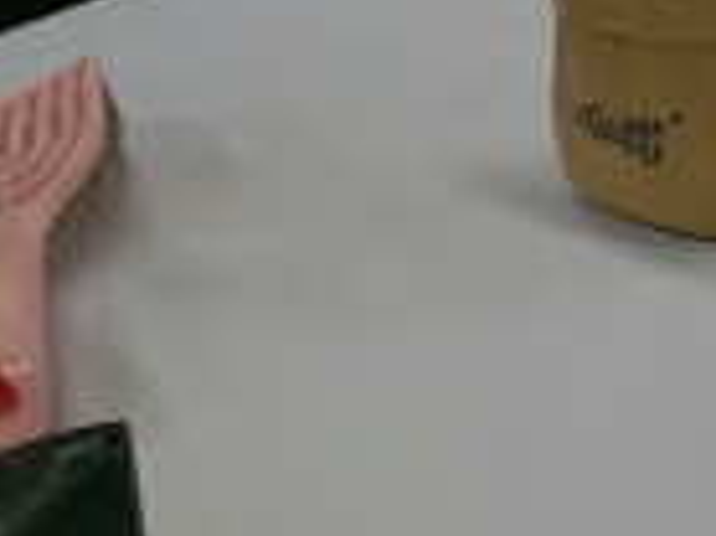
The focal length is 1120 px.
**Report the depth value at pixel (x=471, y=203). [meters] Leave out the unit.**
0.362

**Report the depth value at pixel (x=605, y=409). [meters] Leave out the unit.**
0.256

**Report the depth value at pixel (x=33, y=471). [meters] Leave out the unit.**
0.083

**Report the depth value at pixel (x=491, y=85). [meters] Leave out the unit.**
0.440

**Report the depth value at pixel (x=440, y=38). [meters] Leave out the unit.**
0.496

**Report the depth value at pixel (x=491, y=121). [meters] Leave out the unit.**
0.412

